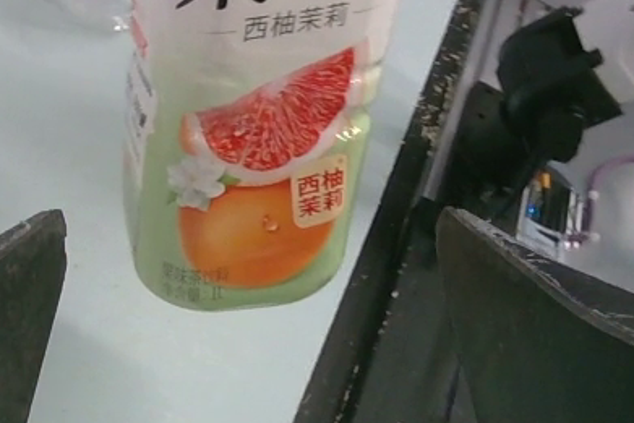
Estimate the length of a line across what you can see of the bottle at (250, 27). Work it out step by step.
Actual size ≈ 7.3 cm
Endpoints: (135, 15), (386, 42)
Size in pixels = √((386 - 135)² + (42 - 15)²) = 252 px
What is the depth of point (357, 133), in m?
0.196
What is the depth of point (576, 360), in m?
0.084
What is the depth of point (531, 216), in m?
0.544
